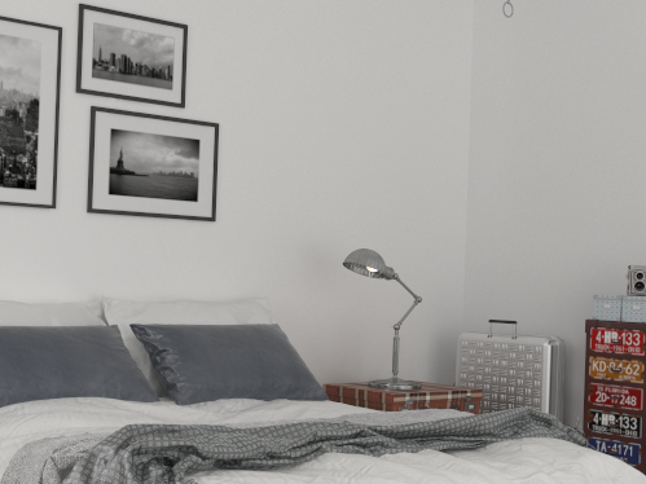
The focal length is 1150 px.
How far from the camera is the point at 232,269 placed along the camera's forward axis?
5753mm

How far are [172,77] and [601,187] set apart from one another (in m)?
2.38

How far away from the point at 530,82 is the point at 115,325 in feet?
9.79

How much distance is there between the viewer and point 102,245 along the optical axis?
5255mm

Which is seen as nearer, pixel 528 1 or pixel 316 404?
pixel 316 404

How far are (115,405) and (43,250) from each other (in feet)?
3.28

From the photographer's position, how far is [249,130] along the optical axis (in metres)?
5.83

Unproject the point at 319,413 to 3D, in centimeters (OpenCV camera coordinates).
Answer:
(-2, 67, 450)

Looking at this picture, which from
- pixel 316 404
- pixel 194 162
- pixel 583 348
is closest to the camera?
pixel 316 404

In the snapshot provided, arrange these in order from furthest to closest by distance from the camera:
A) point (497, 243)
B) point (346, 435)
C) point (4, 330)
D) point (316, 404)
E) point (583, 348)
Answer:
point (497, 243) > point (583, 348) > point (316, 404) > point (4, 330) > point (346, 435)

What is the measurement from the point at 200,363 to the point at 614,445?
2238 mm

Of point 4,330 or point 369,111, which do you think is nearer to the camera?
point 4,330

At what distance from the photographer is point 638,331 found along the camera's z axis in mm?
5695

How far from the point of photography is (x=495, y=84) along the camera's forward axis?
6.82 m

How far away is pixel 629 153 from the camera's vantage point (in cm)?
612

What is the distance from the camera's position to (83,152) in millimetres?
5187

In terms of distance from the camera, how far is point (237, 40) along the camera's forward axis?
19.0 ft

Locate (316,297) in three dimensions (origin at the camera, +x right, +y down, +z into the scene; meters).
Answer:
(-0.04, 0.29, 6.13)

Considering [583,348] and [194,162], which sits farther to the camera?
[583,348]

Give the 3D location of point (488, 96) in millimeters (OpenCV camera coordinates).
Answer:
(975, -858, 6851)

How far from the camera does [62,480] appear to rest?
11.3 feet

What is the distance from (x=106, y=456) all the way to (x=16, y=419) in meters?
0.85

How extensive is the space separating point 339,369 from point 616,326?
147 cm
